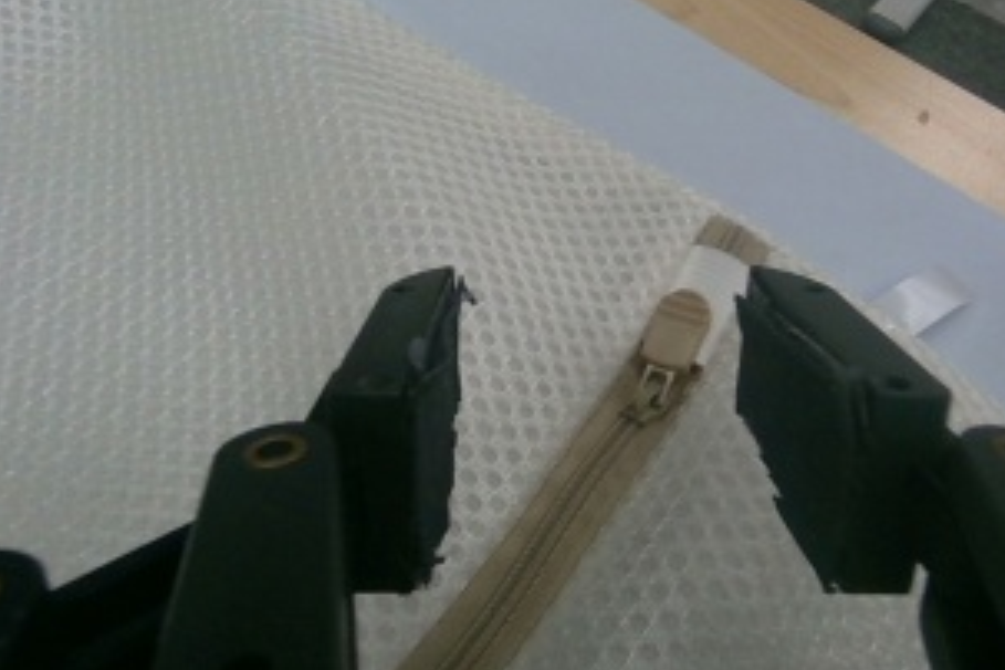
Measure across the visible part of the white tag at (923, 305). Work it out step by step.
Actual span ≈ 1.1 cm
Endpoints: (906, 279), (936, 324)
Span in the image = √((936 - 906)² + (324 - 279)²) = 54 px
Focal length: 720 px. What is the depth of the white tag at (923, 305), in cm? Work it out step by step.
Depth = focal length · actual span / span in the image = 720 · 1.1 / 54 = 14.7 cm
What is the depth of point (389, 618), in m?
0.109
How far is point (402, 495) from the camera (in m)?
0.072
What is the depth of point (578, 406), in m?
0.128
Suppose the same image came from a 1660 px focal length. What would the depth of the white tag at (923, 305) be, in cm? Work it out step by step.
Depth = focal length · actual span / span in the image = 1660 · 1.1 / 54 = 33.8 cm
